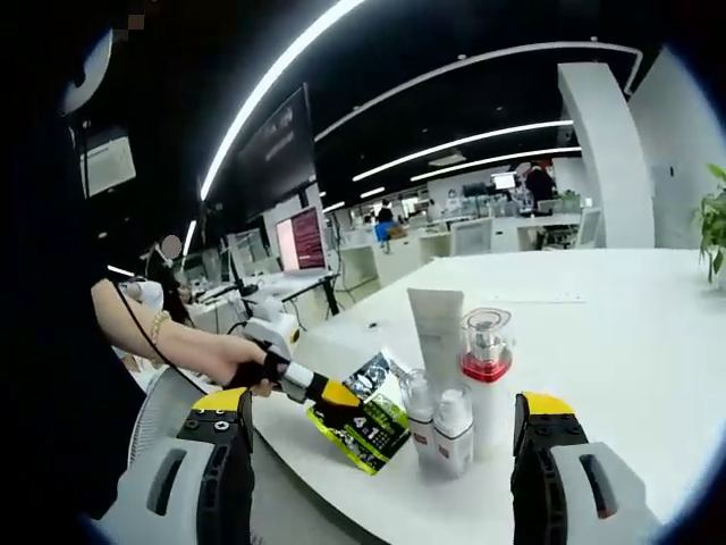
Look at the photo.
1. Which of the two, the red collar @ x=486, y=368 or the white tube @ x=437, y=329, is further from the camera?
white tube
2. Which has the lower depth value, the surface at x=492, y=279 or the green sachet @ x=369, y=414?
green sachet @ x=369, y=414
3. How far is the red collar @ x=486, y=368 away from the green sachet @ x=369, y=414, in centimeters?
16.9
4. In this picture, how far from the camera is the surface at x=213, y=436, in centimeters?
5.8
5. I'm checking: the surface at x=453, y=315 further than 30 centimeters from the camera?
no
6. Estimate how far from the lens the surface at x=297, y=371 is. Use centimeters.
26.4
